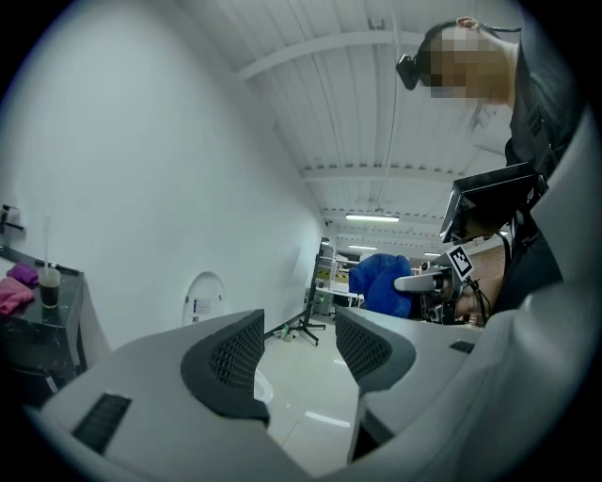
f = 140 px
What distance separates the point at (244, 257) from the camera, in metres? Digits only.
1.32
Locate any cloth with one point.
(382, 281)
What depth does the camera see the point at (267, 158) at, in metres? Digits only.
1.51
